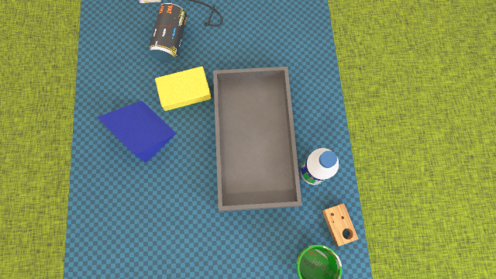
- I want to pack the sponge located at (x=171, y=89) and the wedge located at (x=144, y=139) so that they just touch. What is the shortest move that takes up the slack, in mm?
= 19
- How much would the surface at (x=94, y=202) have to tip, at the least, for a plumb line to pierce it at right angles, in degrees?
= 0
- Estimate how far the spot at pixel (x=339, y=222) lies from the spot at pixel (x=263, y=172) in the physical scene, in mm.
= 186
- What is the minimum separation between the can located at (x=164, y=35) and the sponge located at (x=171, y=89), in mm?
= 37
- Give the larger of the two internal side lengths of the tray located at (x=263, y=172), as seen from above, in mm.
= 290
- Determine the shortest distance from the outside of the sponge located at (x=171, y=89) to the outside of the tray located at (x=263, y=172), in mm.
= 9
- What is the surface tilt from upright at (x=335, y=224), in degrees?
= 88
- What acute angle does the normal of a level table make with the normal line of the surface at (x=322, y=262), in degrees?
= 0
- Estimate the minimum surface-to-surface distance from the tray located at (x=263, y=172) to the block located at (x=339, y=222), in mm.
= 51
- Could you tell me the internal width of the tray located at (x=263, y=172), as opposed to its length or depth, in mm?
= 151
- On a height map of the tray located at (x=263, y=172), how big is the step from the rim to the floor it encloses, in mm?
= 37
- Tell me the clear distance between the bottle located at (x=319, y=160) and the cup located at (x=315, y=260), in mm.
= 122
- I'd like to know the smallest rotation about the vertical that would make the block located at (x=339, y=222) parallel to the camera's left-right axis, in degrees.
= 72
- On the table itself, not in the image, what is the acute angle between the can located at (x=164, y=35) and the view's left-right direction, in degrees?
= 81
